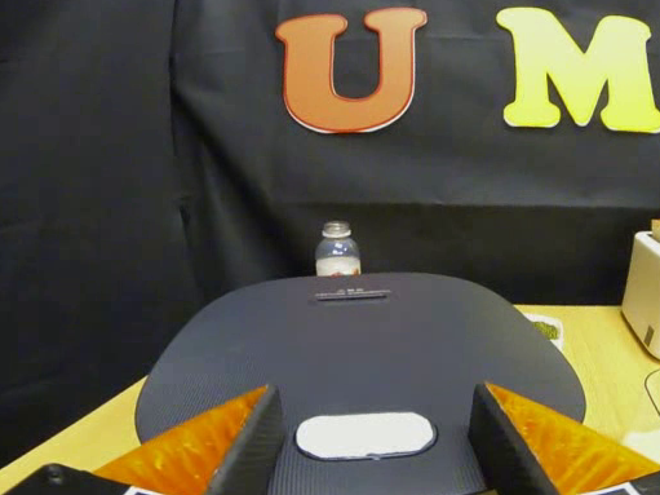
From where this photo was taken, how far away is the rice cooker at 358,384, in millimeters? 166 mm
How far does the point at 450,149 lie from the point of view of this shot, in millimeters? 753 mm
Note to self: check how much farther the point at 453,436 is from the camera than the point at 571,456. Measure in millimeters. 44 mm
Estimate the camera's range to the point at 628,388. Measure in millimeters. 370 mm
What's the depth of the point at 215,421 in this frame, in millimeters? 122 mm
